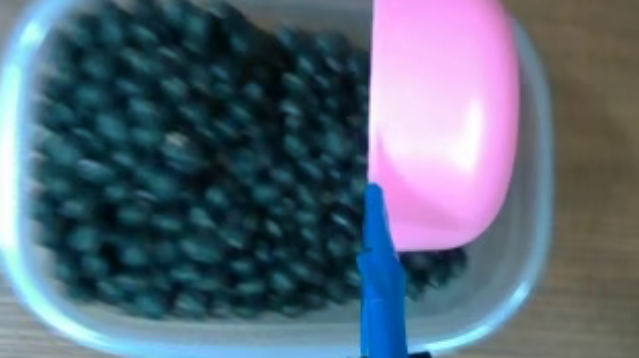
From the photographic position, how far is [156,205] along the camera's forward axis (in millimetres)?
200

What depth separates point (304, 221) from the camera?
0.731ft

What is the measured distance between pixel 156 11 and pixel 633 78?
0.669ft

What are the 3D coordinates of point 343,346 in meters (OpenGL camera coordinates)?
(0.008, -0.050, -0.197)

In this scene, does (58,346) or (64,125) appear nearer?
(64,125)

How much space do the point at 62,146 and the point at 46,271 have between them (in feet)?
0.114

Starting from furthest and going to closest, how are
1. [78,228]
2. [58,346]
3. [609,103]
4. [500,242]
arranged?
1. [609,103]
2. [58,346]
3. [500,242]
4. [78,228]

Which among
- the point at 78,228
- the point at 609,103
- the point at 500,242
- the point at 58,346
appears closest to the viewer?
the point at 78,228

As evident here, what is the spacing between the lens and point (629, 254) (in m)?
0.276

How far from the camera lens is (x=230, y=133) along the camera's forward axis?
0.695 ft

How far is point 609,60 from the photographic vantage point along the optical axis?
0.926ft

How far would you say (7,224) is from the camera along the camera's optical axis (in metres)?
0.190

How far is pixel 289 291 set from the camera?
0.214 m

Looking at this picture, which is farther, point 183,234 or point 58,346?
point 58,346

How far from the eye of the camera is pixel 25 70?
0.193 meters

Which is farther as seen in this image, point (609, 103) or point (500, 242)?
point (609, 103)

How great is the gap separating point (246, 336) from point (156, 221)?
0.042 metres

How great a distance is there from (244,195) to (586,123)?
156 mm

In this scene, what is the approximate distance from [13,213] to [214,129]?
0.060 m

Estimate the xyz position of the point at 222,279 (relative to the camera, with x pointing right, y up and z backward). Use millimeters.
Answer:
(-28, -30, -203)

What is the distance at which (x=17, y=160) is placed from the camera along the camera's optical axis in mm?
192

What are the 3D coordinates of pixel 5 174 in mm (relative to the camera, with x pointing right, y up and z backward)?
(-84, 1, -191)

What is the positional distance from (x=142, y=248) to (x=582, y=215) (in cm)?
18.2
